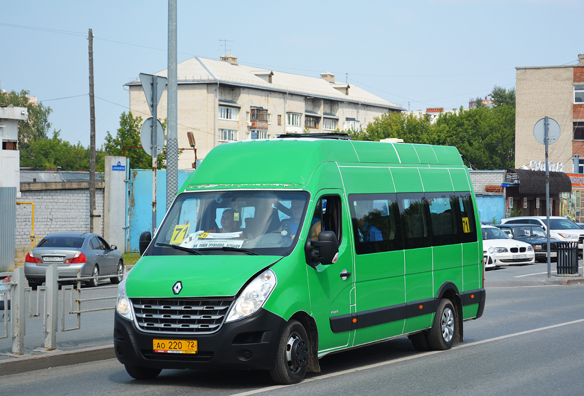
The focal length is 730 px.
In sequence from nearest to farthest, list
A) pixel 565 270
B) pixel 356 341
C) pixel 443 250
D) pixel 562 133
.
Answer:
1. pixel 356 341
2. pixel 443 250
3. pixel 565 270
4. pixel 562 133

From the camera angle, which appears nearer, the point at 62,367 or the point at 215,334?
the point at 215,334

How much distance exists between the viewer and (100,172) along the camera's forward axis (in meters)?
62.4

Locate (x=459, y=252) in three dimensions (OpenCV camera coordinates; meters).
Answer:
(2.44, 0.80, 10.73)

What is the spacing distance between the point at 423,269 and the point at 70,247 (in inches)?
534

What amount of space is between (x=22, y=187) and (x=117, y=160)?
13.2 ft

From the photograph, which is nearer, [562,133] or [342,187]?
[342,187]

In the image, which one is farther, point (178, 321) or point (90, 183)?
point (90, 183)

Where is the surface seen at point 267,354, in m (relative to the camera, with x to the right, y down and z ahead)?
(-0.24, 1.51, 7.08)

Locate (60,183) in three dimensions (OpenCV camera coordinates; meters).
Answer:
(-8.54, -0.54, 27.05)

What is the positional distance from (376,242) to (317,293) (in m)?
1.46

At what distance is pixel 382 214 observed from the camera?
9.12m

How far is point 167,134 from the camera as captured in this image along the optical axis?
11.4m

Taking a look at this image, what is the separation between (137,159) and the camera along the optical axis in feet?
198

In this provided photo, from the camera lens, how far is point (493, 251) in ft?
85.0

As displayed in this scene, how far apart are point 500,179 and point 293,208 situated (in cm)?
4434

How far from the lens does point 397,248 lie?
30.4 ft

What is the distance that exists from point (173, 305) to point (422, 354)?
13.5 feet

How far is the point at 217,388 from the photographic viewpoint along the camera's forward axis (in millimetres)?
7418

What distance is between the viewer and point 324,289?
782 centimetres

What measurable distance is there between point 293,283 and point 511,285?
568 inches

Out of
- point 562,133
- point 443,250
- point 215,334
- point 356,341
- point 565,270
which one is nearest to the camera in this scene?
point 215,334

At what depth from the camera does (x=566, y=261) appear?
22.1 metres
